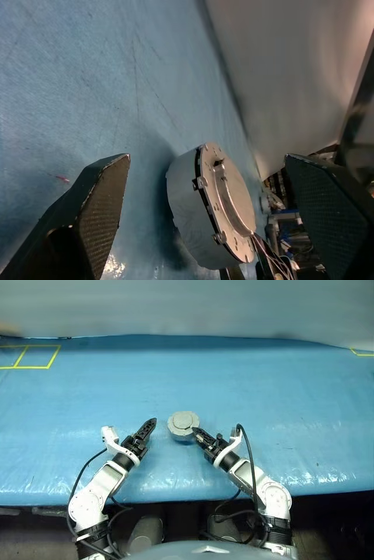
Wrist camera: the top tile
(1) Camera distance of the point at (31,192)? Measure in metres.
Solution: 0.083 metres
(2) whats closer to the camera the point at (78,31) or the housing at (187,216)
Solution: the point at (78,31)
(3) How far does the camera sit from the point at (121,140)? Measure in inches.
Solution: 5.6 inches
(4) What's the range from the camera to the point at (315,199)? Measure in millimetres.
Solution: 79 millimetres
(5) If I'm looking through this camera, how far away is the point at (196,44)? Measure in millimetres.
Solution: 384 millimetres
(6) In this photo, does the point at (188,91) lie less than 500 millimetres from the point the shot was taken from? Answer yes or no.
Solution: yes
